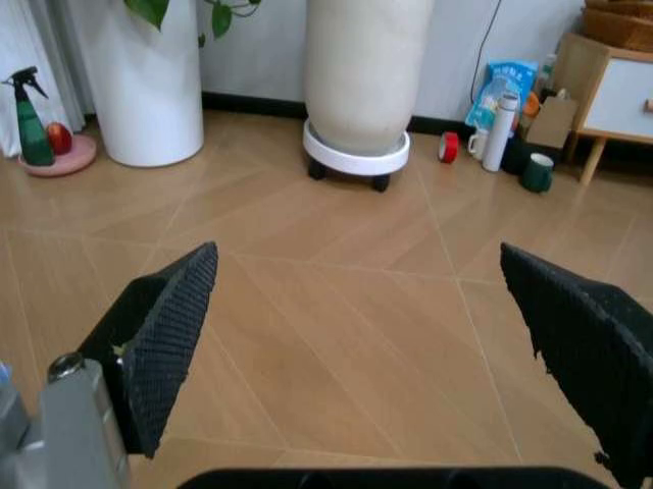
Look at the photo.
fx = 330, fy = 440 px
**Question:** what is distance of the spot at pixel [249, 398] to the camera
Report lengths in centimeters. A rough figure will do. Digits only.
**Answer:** 61

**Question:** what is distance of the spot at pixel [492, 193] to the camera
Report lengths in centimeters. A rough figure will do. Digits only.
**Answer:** 122

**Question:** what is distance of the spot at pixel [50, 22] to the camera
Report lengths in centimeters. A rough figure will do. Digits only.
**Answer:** 107

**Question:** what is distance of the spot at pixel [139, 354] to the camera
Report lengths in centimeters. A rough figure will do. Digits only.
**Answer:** 6

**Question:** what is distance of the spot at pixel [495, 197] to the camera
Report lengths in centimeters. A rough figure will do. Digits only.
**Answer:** 121

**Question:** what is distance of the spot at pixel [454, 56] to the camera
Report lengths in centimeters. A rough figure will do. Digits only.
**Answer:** 143

